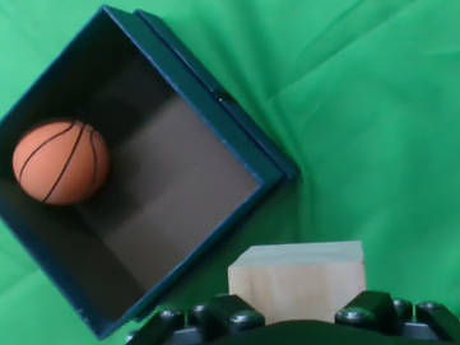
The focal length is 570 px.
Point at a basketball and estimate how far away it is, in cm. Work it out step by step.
Pixel: (60, 152)
Edge pixels: (60, 121), (60, 204)
Apparent size = 204 - 121 = 83 px
Physical size: about 5.5 cm
Distance = focal length * physical size / apparent size = 570 * 5.5 / 83 = 37.8 cm
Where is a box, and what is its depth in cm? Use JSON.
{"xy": [199, 167], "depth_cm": 41.7}
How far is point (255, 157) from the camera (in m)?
0.35
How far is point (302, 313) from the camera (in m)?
0.17
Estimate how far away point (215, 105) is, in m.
0.38
